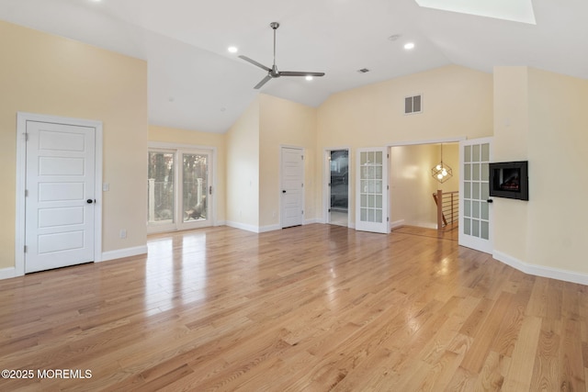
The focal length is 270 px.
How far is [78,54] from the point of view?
4.04 metres

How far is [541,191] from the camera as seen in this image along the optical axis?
3.75m

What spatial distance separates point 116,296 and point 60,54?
11.5 feet

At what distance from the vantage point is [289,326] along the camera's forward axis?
8.07 feet

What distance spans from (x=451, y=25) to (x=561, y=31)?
4.13 feet

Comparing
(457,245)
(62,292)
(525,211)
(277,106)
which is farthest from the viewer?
(277,106)

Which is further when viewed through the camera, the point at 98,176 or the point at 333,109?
the point at 333,109

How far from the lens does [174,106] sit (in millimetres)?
6203

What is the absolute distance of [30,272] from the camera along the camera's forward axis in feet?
12.5

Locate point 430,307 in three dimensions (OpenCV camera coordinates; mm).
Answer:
(1403, 1143, 2826)

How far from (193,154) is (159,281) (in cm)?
461

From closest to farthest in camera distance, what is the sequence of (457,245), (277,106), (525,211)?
(525,211) → (457,245) → (277,106)

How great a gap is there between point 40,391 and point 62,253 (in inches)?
119

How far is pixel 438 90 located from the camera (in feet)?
19.2

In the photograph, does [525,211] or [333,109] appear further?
[333,109]

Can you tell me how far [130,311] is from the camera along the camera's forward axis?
2.73m

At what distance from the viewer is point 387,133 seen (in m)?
6.68

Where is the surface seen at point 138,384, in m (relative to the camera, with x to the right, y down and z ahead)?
(-0.99, 1.20, 1.75)

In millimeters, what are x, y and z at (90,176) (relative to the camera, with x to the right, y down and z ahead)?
(-3148, -298, 4250)

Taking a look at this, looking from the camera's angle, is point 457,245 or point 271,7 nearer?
point 271,7

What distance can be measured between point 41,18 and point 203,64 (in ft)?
7.56

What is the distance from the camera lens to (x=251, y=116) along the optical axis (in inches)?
274

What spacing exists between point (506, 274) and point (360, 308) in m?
2.48
